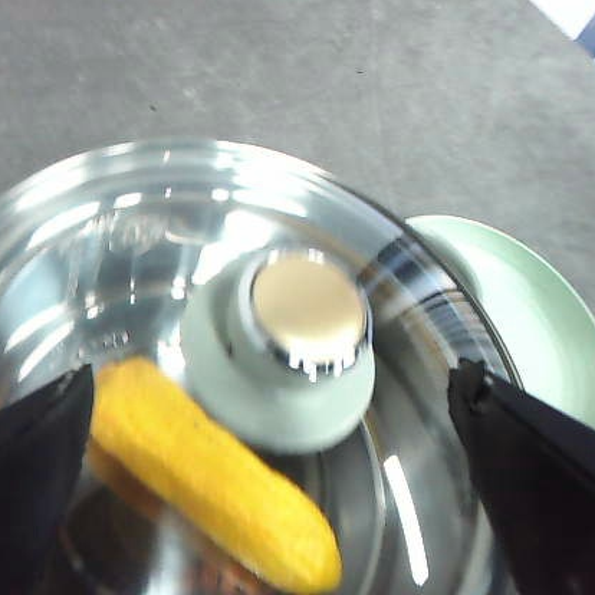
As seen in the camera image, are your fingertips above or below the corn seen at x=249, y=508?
above
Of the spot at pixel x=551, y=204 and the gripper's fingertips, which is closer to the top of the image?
the spot at pixel x=551, y=204
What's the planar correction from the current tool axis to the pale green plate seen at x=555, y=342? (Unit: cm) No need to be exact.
22 centimeters right, then 17 centimeters down
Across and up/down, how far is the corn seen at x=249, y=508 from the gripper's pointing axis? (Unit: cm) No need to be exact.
1 centimeter left, then 11 centimeters down
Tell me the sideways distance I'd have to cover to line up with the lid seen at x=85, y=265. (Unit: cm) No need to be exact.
8 centimeters left
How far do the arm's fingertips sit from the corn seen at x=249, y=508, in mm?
147 millimeters
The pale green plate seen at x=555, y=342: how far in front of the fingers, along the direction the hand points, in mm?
337 millimeters
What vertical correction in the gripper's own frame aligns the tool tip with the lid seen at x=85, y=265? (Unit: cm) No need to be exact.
3 centimeters down
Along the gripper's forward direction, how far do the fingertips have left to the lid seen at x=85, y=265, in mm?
146 millimeters
